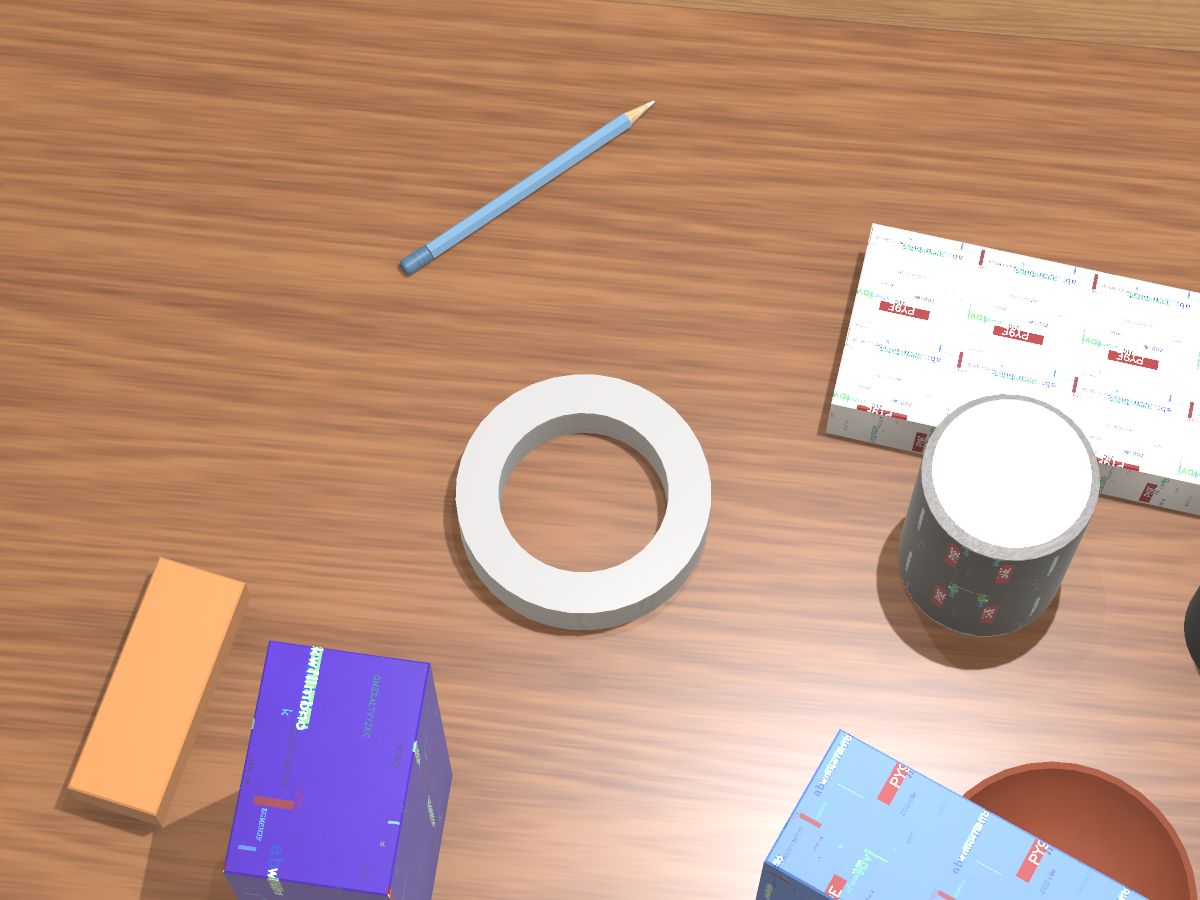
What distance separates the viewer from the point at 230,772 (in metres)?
1.23

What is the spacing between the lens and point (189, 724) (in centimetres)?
121.7

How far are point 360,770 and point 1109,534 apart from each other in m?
0.39

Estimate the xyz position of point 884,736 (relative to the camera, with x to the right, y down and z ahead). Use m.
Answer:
(0.125, 0.126, 1.235)

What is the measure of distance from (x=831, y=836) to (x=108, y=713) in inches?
16.71

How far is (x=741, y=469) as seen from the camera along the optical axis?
1282 millimetres

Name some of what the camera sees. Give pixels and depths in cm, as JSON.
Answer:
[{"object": "block", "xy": [159, 691], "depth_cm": 122.2}]

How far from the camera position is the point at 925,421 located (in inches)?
49.25

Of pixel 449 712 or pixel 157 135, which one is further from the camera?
pixel 157 135

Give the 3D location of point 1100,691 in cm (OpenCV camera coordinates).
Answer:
(22.1, 10.7, 124.2)

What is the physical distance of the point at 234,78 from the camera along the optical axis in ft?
4.45

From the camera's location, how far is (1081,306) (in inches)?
50.05

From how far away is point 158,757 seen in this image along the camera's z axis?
1.21 m

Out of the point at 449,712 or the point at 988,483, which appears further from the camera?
the point at 449,712

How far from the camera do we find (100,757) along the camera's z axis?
1211 mm

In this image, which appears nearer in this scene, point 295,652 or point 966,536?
point 295,652

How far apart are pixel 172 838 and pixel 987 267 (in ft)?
1.46

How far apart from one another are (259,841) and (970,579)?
327 millimetres
